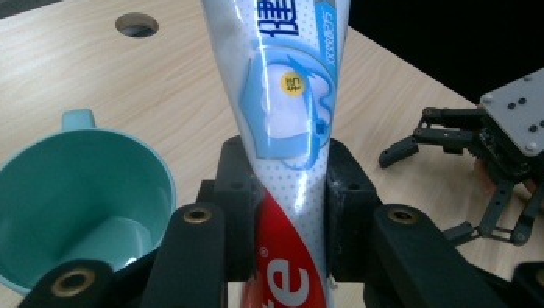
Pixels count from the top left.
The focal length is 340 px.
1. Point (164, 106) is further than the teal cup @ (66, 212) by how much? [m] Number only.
0.116
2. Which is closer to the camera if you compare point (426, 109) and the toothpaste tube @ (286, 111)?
toothpaste tube @ (286, 111)
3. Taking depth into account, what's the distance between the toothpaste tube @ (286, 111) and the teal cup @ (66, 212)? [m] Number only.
0.197
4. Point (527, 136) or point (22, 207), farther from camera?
point (527, 136)
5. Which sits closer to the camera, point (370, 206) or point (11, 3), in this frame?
point (370, 206)
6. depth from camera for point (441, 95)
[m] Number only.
0.460
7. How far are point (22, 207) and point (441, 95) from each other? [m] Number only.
0.471
